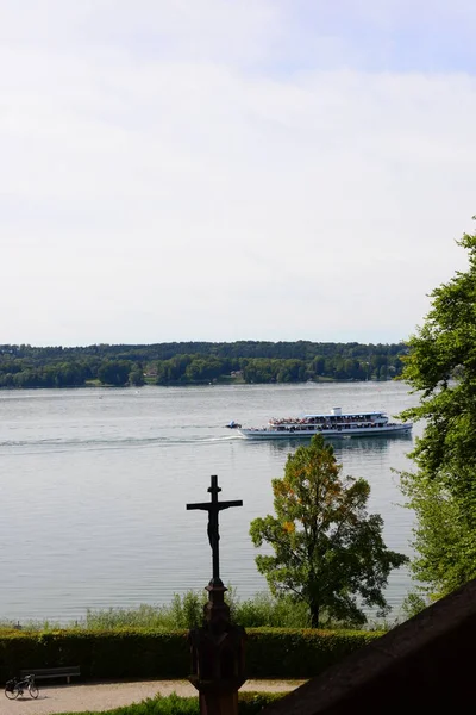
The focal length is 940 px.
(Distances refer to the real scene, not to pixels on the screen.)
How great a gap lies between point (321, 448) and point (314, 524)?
10.4 ft

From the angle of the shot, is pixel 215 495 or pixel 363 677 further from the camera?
pixel 215 495

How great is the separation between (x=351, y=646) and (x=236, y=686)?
16.9m

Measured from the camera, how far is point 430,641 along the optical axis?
2.22 metres

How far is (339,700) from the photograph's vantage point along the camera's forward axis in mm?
2113

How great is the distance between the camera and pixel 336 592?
34.4 metres

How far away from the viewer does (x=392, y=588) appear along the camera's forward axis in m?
43.7

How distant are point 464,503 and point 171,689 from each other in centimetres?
977

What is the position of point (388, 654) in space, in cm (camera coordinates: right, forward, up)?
(35, 219, -69)

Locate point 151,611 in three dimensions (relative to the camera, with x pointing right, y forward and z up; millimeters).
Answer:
(-3349, 36344, -9862)

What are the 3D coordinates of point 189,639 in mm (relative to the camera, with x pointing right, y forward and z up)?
(-577, 11203, -3367)

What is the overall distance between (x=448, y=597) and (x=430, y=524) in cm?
2976

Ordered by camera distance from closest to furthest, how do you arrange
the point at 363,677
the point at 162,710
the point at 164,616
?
the point at 363,677 → the point at 162,710 → the point at 164,616

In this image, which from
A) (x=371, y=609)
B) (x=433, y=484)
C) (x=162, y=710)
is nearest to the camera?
(x=162, y=710)

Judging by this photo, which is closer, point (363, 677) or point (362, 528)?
point (363, 677)

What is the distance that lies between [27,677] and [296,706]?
86.2 feet

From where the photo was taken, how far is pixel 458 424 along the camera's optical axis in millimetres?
22266

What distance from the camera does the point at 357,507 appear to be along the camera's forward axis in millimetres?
35625

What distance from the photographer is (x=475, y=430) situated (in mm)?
21969

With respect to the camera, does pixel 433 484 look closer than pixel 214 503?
No

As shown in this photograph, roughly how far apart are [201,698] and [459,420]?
42.2ft

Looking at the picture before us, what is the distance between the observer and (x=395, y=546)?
169 ft

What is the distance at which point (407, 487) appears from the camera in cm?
3491
